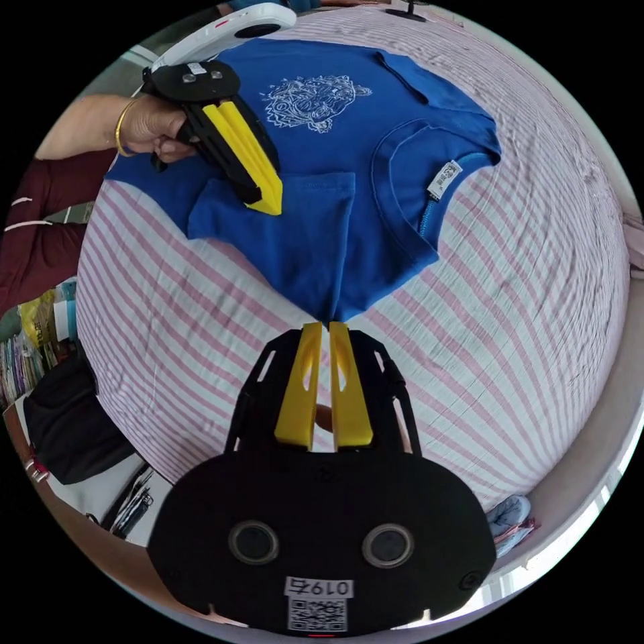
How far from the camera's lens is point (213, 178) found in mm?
154

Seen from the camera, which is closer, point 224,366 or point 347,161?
point 347,161

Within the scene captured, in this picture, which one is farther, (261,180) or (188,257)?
(188,257)

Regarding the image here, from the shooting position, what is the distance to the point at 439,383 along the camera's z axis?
197mm

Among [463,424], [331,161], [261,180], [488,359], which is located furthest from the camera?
[463,424]

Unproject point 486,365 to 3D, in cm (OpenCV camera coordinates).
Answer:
(21.1, 5.1, 18.6)

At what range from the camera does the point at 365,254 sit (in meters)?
0.168

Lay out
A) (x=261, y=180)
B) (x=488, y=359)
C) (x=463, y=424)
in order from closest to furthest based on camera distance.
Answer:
(x=261, y=180) < (x=488, y=359) < (x=463, y=424)

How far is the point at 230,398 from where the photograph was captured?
0.225 metres

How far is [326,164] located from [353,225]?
0.075 m

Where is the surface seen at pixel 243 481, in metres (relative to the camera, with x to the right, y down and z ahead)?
(-0.023, 0.044, 0.039)

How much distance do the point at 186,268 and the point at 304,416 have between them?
9.21 inches

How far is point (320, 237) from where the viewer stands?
168mm

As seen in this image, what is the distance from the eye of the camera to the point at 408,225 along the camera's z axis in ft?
0.492

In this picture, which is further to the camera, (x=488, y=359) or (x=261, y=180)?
(x=488, y=359)

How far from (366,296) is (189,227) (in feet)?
0.698

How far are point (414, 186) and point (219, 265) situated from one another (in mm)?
229

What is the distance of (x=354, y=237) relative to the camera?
167 millimetres

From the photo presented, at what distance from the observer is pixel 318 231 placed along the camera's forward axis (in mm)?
167

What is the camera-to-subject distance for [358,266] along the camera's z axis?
0.559ft

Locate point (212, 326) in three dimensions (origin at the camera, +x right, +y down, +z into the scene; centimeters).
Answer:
(-13.5, 0.0, 20.3)

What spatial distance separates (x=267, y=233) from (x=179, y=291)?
142 millimetres

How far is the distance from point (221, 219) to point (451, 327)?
280 mm
